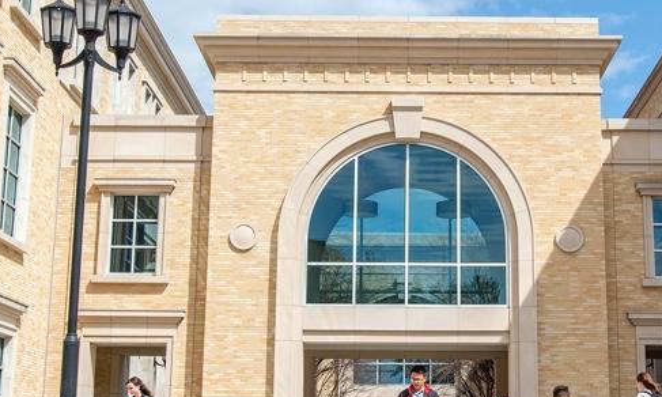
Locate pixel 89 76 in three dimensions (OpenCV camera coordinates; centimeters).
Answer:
(-264, -132, 1116)

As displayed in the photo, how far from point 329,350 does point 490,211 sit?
5.03m

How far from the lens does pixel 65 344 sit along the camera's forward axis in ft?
32.3

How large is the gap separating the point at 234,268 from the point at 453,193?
217 inches

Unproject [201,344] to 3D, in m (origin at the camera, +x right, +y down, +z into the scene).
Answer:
(-3.02, 3.42, 23.49)

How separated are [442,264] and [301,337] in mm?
3763

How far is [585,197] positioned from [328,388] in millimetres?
19514

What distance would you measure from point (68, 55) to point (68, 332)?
17684 mm

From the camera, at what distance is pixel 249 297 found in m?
23.2

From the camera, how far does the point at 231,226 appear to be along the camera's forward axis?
23642mm

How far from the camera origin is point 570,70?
24.4 m

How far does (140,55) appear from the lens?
3299cm

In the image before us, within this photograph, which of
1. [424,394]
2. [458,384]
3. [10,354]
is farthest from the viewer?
[458,384]

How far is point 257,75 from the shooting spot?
969 inches

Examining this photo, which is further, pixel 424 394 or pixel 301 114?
pixel 301 114

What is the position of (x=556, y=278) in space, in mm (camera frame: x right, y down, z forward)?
(5208, 1837, 23149)

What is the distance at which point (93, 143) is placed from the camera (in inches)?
976

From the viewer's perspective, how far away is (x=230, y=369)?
2272 cm

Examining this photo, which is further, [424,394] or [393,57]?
[393,57]

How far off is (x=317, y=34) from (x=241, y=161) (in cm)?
352

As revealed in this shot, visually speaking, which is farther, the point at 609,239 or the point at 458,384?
the point at 458,384

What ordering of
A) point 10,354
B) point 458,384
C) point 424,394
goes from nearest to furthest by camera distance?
point 424,394 < point 10,354 < point 458,384

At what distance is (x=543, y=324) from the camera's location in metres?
22.9
